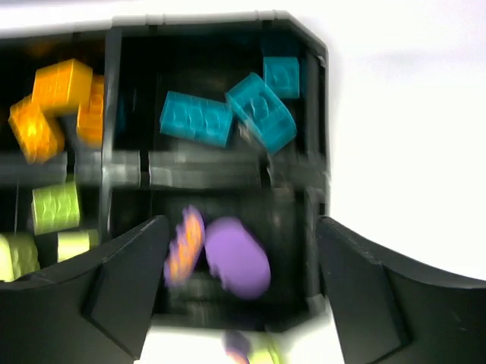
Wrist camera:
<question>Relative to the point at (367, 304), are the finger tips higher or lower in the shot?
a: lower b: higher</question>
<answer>b</answer>
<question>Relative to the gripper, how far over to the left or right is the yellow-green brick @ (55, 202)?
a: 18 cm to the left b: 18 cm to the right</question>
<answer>a</answer>
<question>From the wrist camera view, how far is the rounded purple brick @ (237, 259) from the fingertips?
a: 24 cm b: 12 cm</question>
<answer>b</answer>
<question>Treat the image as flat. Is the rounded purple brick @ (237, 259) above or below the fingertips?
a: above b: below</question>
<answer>b</answer>
